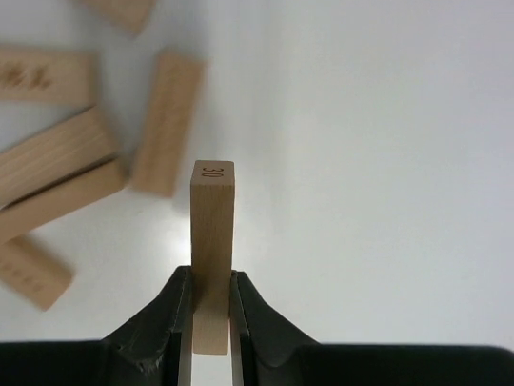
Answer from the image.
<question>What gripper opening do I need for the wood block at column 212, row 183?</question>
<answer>0.013 m</answer>
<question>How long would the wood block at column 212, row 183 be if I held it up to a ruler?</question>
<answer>0.075 m</answer>
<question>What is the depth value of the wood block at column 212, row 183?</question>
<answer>0.121 m</answer>
